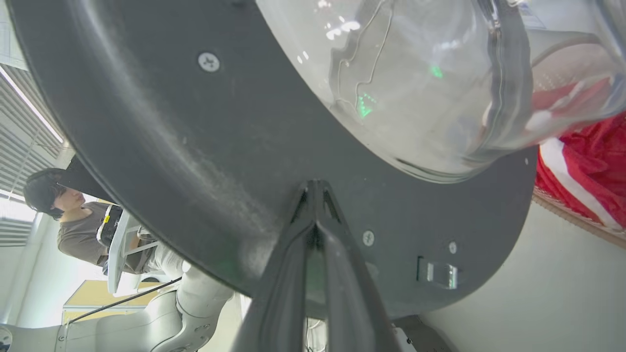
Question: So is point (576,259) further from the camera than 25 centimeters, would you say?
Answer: Yes.

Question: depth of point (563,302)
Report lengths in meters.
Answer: It's about 0.404 meters away.

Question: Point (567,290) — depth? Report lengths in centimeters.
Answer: Roughly 40.1 centimeters from the viewpoint.

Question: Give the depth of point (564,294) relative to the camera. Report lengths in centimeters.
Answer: It's about 40.4 centimeters away.

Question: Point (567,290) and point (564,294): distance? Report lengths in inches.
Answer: Somewhere around 0.3 inches.

